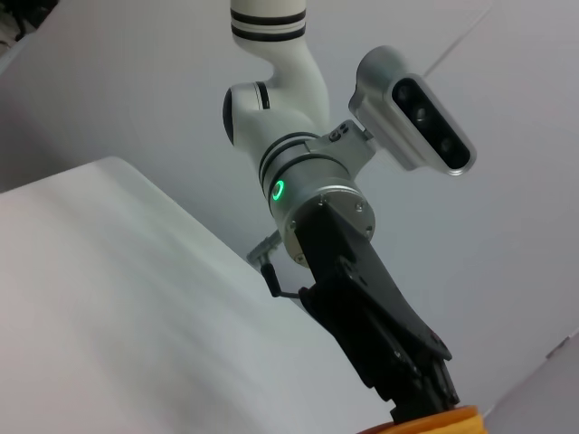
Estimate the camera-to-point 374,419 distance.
About 64.9 cm.
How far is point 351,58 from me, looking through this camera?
About 70.8 cm.
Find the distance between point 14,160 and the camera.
About 74.4 cm.
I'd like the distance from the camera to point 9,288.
About 35.2 cm.
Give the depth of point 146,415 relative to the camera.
About 35.5 cm.
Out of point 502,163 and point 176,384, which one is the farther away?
Point 502,163.
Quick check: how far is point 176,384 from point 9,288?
About 13.3 cm.
